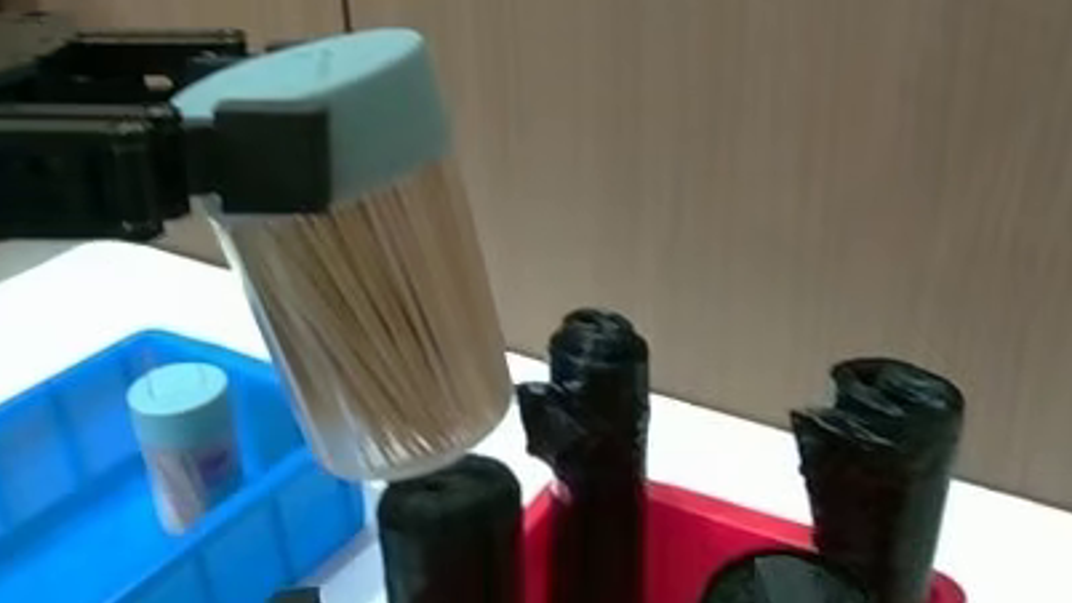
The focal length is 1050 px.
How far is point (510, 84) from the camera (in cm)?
64.0
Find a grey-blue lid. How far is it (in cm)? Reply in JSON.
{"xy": [180, 404], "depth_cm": 51.6}
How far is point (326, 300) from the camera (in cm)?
19.8
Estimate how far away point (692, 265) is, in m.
0.62
